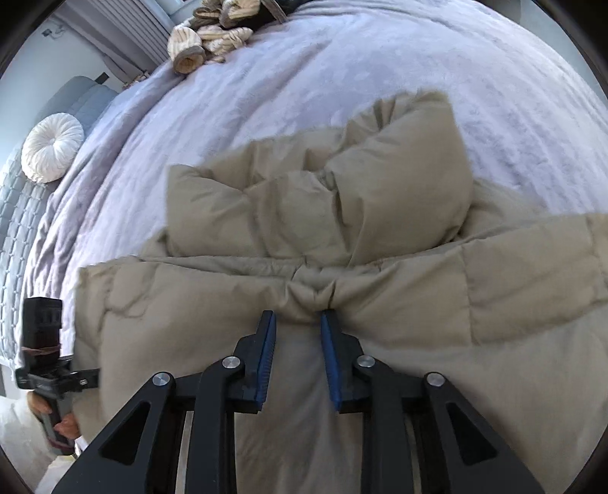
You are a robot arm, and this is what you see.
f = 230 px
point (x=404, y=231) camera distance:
13.2cm.
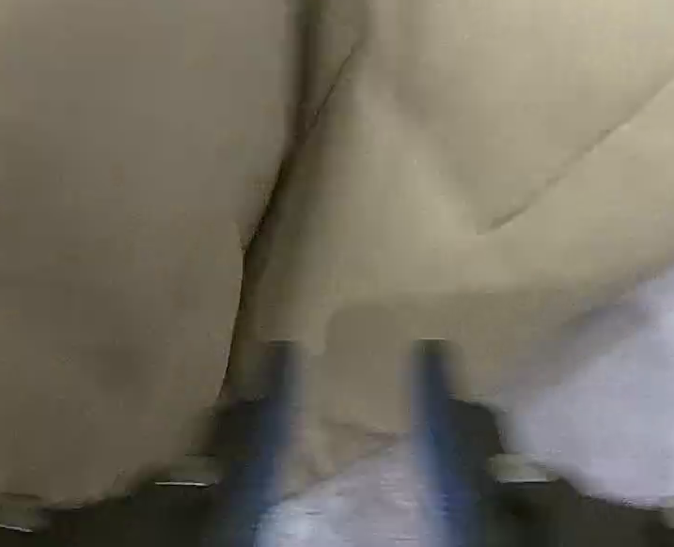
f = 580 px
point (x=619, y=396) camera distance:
13.5cm.
